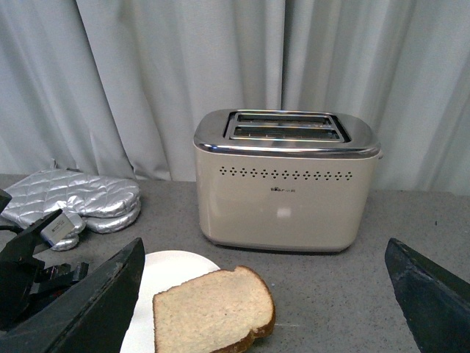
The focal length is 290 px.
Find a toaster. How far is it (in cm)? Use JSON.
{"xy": [284, 176], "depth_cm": 37.9}
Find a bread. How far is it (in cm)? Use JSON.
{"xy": [219, 310], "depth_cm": 33.9}
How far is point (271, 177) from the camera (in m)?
0.38
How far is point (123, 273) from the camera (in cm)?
8.3
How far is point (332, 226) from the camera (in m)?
0.42
